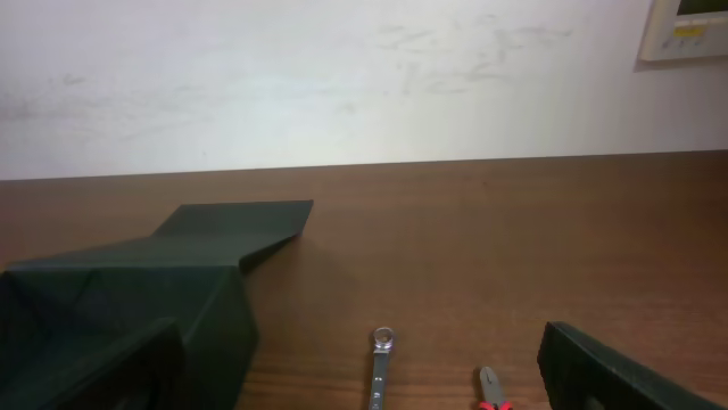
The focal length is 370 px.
Q: in the end effector's frame, how should the end effector translate to align with the orange-handled pliers (inches)? Answer in a sentence. -> 3.6 inches right and 6.0 inches down should do it.
Determine if the end effector, advanced 3 inches along its pointing direction, would still be short of the orange-handled pliers. Answer yes or no. -> Yes.
